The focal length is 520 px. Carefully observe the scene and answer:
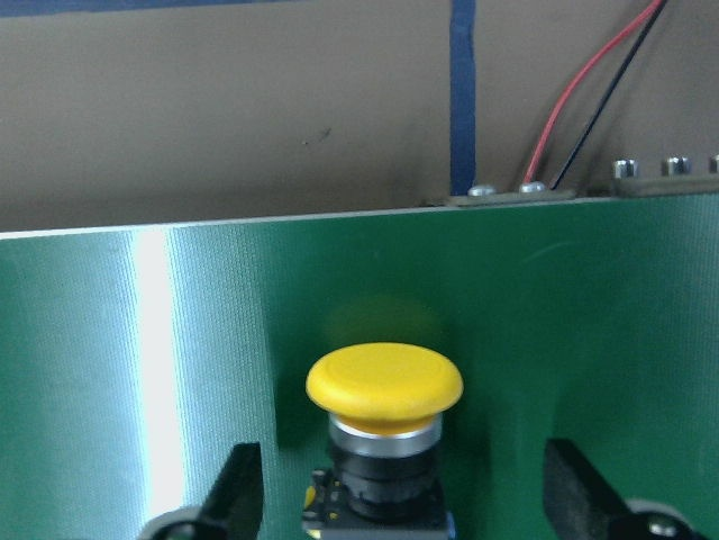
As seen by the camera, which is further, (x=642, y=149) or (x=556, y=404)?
(x=642, y=149)

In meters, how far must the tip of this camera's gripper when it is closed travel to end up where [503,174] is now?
0.12

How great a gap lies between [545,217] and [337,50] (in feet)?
0.37

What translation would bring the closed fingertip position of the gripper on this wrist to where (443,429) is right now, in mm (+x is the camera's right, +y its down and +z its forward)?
(12, -12, -6)

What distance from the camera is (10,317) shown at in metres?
0.15

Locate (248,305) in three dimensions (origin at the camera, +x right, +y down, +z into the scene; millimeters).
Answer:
(-34, 11, 151)

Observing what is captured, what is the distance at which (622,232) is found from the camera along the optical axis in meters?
0.14

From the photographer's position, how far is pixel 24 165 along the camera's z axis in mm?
216

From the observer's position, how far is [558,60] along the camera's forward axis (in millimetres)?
202

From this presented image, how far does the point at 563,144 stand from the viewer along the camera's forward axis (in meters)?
0.21

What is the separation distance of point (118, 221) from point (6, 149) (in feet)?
0.18

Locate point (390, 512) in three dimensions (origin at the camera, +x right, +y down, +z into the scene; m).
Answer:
(0.006, 0.061, 0.129)

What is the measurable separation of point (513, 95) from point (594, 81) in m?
0.03

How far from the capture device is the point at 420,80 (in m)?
0.20

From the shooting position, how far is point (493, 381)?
0.501ft

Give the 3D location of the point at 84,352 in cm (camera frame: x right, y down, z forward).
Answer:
(-8.4, 2.6, 15.4)

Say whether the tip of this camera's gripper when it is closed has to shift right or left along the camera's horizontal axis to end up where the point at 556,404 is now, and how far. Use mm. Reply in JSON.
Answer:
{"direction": "right", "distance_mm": 45}

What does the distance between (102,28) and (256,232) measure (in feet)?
0.42

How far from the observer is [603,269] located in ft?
0.48

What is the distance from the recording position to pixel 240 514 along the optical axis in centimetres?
10.5

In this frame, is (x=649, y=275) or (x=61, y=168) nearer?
(x=649, y=275)

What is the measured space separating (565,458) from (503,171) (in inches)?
4.58

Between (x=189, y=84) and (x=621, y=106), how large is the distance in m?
0.17

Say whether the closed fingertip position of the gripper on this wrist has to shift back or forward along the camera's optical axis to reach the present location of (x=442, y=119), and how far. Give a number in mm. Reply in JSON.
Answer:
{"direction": "forward", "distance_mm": 47}
